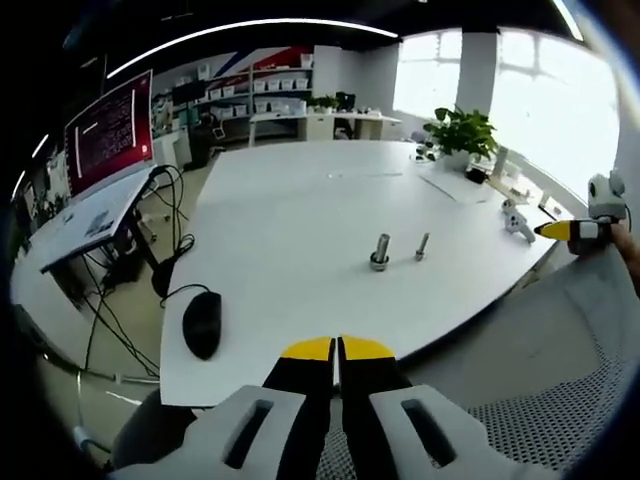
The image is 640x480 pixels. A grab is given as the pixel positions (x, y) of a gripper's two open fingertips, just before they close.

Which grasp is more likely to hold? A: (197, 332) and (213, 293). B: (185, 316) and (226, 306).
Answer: B

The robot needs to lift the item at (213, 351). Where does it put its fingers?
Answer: [[183, 339], [227, 322]]

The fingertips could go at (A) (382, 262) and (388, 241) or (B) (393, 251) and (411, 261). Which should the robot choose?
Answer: A

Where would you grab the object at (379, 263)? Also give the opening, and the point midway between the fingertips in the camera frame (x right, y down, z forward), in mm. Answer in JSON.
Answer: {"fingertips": [[371, 248], [391, 254]], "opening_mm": 37, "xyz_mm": [89, 13, 365]}

